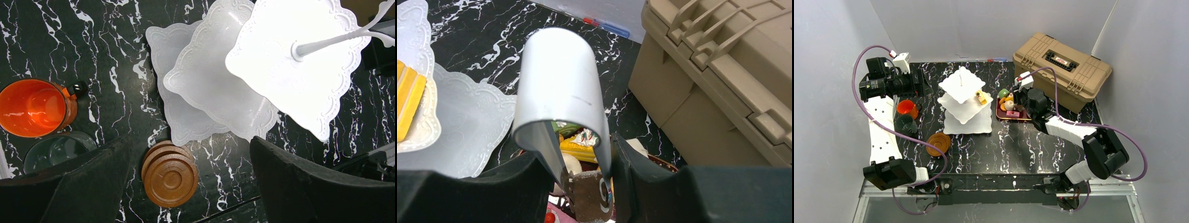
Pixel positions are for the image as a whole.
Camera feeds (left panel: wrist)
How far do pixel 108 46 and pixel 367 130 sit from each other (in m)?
0.771

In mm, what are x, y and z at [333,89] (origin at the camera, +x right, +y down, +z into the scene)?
(158, -27, 226)

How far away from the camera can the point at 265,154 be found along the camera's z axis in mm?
115

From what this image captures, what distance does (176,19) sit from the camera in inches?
16.88

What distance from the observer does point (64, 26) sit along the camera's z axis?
36.6 centimetres

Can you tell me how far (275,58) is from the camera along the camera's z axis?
0.667 ft

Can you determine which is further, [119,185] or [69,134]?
[69,134]

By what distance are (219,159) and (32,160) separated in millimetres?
349

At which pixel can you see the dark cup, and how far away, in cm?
(55, 149), 36.0 cm

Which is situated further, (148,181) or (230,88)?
(148,181)

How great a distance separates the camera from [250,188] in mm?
498

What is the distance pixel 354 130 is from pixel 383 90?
176 mm

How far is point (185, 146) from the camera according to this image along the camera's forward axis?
433mm

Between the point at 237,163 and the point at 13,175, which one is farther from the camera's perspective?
the point at 237,163

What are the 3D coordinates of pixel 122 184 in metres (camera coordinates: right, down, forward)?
(-0.046, 0.046, 0.130)

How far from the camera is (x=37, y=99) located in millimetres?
348

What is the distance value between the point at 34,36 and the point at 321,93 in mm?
459

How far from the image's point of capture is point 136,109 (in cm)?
41.0

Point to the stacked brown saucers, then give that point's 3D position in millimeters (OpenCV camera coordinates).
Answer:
[170,174], at (-47, 123, 404)

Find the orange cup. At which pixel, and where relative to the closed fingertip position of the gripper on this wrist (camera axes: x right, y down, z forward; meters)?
(35, 106), offset (-0.274, -0.029, 0.197)
